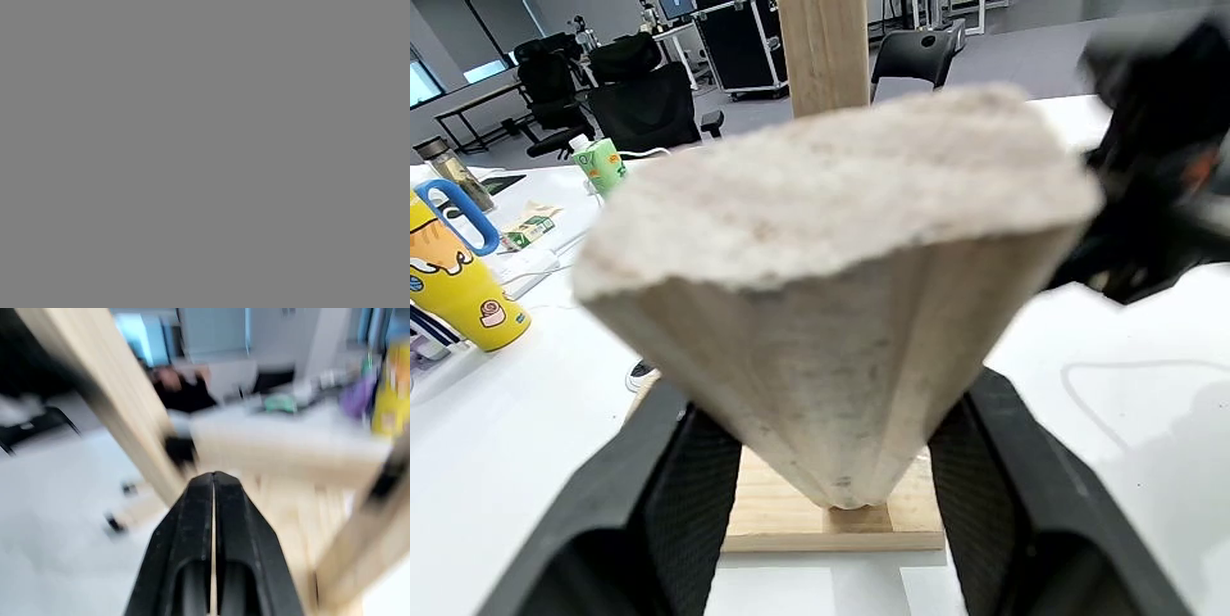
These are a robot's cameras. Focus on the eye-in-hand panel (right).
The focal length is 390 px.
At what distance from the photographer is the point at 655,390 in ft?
0.220

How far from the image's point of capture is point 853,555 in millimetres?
202

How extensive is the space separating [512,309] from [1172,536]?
0.549 metres

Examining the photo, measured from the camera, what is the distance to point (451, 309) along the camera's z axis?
0.358 metres

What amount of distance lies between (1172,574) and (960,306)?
22.1cm

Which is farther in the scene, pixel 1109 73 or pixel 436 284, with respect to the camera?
pixel 436 284

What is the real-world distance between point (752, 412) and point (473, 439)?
38.0 cm

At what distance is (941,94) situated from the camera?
0.046 m

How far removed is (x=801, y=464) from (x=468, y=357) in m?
0.478

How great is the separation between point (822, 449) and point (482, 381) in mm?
438

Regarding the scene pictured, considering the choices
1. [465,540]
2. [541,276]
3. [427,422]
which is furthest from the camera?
[541,276]

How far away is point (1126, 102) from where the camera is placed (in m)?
0.122

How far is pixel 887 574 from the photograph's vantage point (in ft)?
0.634

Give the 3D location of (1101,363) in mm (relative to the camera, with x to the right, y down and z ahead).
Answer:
(178, 17, 254)

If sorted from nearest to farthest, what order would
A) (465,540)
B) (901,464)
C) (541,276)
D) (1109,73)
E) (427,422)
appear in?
1. (901,464)
2. (1109,73)
3. (465,540)
4. (427,422)
5. (541,276)

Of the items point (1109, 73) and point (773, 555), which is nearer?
point (1109, 73)

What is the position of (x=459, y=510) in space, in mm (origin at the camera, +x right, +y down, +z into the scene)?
(-259, 123, 269)

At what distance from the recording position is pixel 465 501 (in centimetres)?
27.3

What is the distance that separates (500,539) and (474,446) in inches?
3.98

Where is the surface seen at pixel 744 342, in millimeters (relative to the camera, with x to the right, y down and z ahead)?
(-10, 1, 47)

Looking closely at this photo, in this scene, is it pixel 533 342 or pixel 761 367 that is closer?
pixel 761 367

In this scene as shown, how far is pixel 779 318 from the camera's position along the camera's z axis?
0.141 feet

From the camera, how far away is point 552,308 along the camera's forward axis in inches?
17.06
